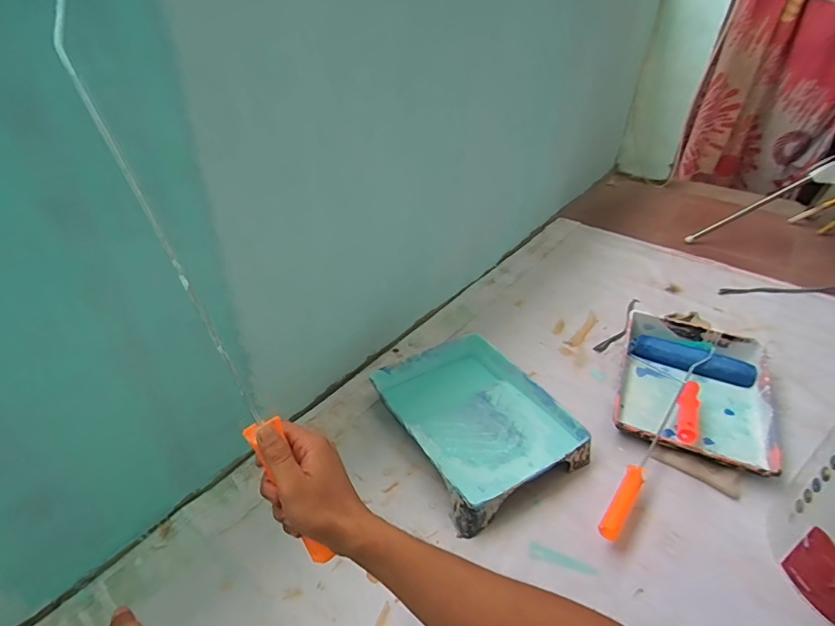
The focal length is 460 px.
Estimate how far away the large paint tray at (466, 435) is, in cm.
87.1
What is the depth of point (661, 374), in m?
0.898
